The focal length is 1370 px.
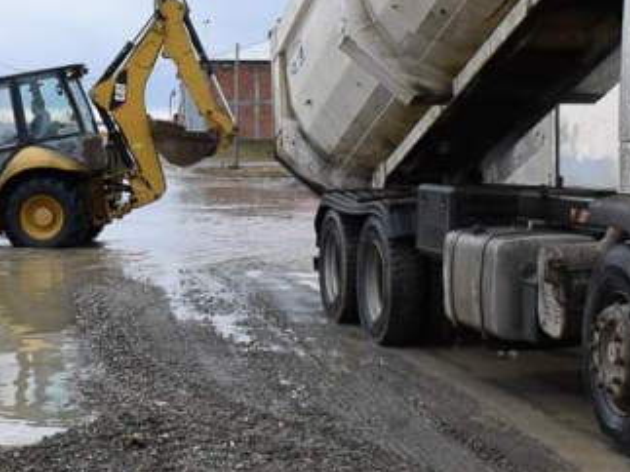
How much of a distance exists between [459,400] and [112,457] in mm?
2582

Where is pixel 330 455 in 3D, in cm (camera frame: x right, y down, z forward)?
(7, 107, 677)

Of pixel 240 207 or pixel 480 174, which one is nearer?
pixel 480 174

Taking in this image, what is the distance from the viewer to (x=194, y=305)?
43.5 ft

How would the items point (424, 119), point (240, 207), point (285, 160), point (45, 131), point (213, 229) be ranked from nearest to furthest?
point (424, 119) → point (285, 160) → point (45, 131) → point (213, 229) → point (240, 207)

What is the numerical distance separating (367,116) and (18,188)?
10083mm

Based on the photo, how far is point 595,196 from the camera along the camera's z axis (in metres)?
8.13

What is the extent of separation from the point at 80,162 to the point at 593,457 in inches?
546

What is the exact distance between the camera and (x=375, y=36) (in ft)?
33.4

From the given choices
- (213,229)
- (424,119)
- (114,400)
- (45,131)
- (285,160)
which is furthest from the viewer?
(213,229)

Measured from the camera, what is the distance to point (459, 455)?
698 cm

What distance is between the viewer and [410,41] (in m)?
9.81

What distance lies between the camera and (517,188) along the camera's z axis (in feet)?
31.2

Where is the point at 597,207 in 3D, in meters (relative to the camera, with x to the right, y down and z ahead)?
(1.45, -0.15, 7.29)

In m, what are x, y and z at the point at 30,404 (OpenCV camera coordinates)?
(-1.77, 1.06, 8.44)

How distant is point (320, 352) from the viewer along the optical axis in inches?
410

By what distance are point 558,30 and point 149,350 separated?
12.7 feet

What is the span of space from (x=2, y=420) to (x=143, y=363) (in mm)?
1833

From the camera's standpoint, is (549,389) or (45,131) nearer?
(549,389)

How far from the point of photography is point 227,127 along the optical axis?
773 inches

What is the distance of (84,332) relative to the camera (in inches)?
455

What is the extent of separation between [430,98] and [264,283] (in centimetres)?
559

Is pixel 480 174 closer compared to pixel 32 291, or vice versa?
pixel 480 174
